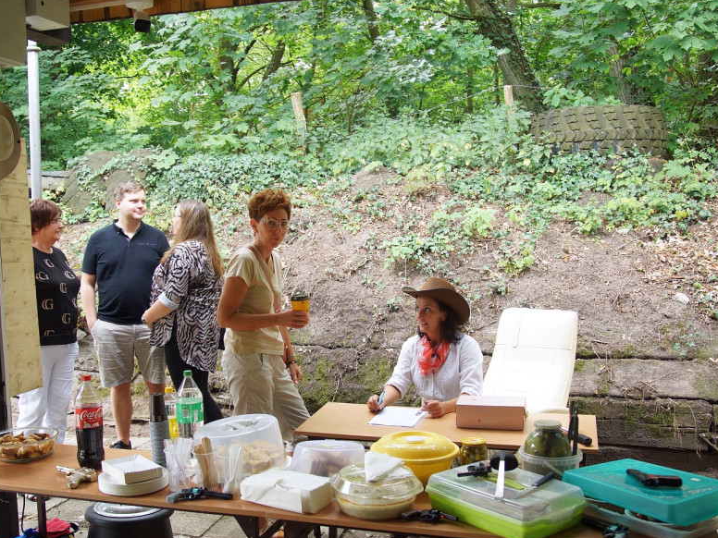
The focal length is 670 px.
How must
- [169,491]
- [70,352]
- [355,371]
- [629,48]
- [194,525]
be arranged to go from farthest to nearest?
[629,48]
[355,371]
[70,352]
[194,525]
[169,491]

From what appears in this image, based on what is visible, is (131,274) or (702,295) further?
(702,295)

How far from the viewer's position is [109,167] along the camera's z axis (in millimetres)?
8399

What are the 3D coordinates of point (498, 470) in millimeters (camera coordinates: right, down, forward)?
(446, 647, 2125)

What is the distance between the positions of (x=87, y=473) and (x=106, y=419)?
3.46m

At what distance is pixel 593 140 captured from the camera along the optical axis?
747 centimetres

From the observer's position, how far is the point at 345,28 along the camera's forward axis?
9328 millimetres

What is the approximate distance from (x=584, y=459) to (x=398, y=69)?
6.79 metres

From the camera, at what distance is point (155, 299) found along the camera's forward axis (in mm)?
4228

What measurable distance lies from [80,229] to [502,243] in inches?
199

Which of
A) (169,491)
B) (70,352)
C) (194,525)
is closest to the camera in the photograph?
(169,491)

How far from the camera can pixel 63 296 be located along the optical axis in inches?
170

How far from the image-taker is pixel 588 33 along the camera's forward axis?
8438mm

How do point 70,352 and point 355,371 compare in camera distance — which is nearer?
point 70,352

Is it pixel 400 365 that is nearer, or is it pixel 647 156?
pixel 400 365

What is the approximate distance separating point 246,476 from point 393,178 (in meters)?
5.74

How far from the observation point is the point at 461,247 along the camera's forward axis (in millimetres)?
6551

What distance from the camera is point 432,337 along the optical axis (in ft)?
11.9

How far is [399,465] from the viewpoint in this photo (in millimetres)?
2204

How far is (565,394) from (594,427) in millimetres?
783

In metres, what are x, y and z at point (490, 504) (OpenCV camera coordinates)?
(0.39, 0.69, 1.95)

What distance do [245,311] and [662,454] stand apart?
3.04 metres

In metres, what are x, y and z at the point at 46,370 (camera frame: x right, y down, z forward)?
(-2.02, 0.65, 4.29)
